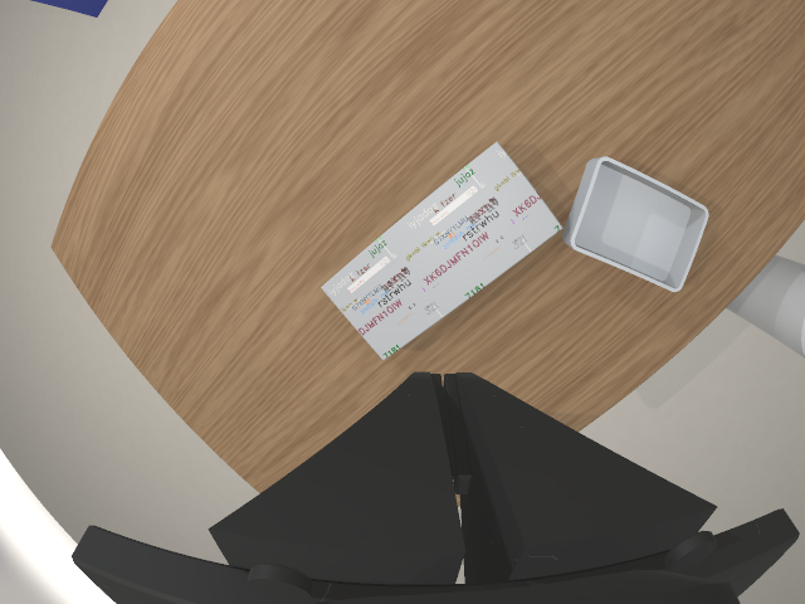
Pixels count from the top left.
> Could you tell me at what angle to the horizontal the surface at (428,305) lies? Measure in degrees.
0
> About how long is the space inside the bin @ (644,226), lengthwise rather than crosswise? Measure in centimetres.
9.4
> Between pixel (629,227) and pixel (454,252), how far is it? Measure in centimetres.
13.8
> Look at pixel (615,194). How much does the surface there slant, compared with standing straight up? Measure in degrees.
90
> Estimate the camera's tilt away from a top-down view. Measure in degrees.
19
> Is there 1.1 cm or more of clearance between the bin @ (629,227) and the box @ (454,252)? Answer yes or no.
no
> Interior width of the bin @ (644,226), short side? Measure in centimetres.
6.4
